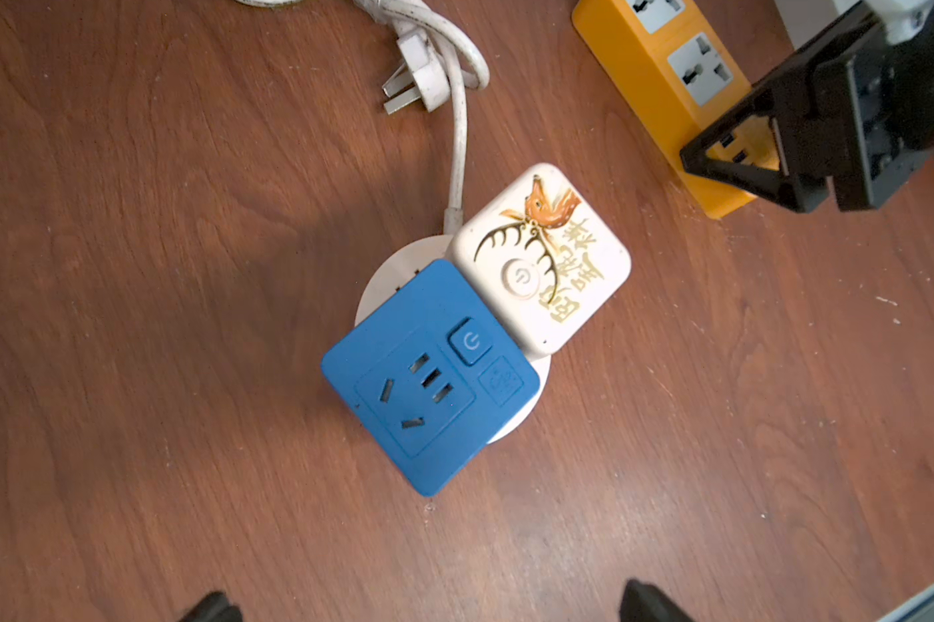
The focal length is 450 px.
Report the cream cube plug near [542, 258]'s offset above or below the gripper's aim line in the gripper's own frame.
up by 3.8 cm
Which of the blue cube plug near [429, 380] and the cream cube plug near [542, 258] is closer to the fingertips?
blue cube plug
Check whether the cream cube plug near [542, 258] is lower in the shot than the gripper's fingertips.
no
